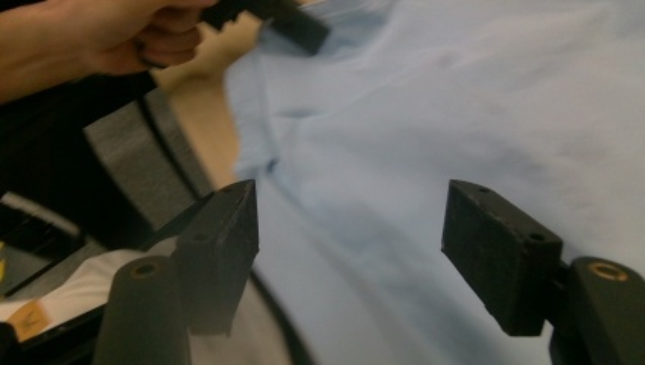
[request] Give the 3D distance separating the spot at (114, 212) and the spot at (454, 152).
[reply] I get 0.417 m.
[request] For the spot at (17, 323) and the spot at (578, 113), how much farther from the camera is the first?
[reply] That's about 0.071 m.
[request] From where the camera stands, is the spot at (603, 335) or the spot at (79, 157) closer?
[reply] the spot at (603, 335)
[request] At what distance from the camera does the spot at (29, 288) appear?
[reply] Its depth is about 1.108 m.
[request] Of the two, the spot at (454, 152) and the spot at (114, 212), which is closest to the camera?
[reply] It's the spot at (454, 152).
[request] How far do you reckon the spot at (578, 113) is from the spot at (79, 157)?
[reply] Straight line: 0.448 m.
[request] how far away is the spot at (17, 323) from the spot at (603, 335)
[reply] It comes to 0.355 m.
